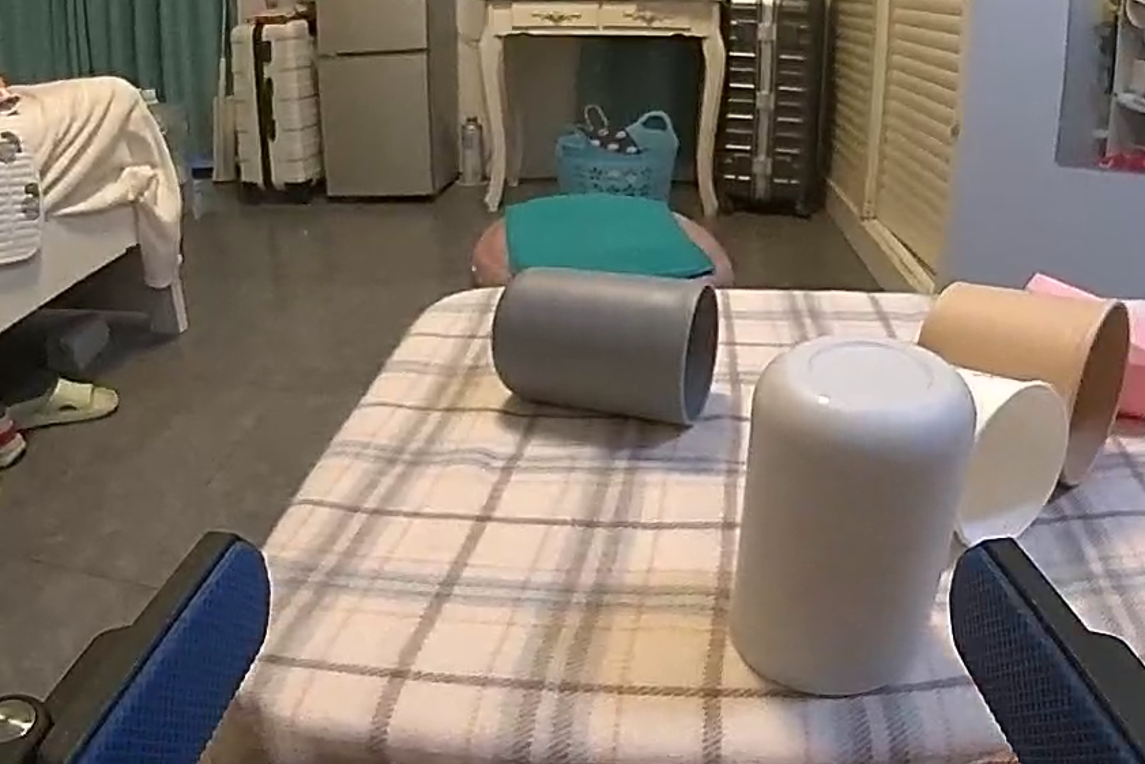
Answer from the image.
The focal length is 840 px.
**Does the grey cup seen at (587,339) have a width larger than 0.13 m? Reply YES or NO.**
NO.

**Which lies at a shorter distance from the camera: the brown paper cup seen at (1057,339) or the grey cup seen at (587,339)?**
The brown paper cup.

**How long does the grey cup seen at (587,339) measure from end to end? Roughly is fine.**
0.12 m.

**How far away from the viewer does the white paper cup seen at (1019,451) sit? Roughly is fine.**
0.31 m.

